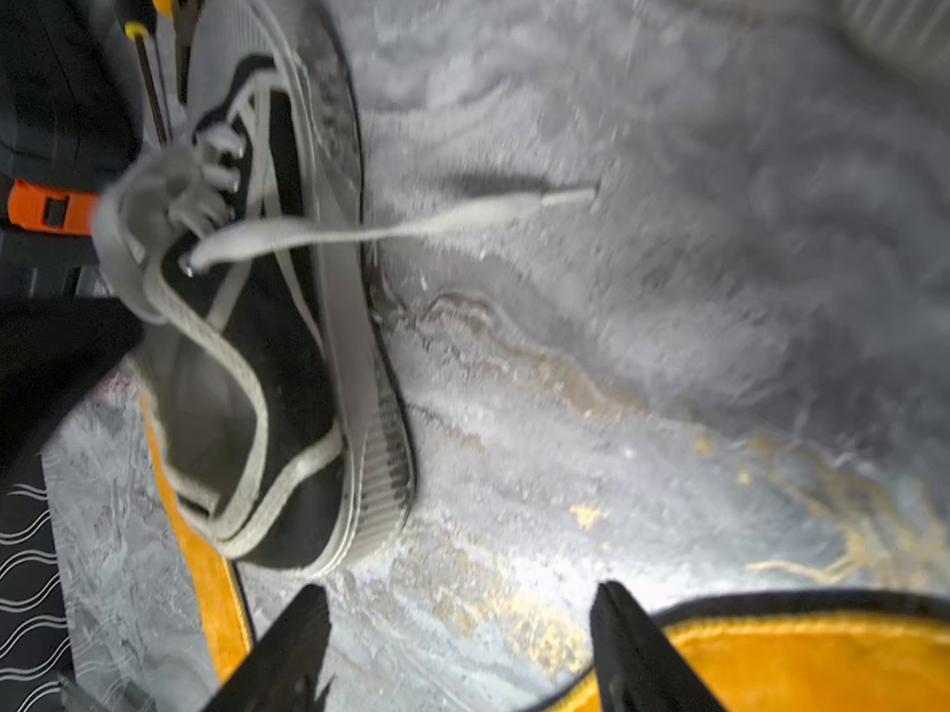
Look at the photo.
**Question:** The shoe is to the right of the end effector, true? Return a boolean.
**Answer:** False

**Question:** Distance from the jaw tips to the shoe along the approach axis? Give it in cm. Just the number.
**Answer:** 8.5

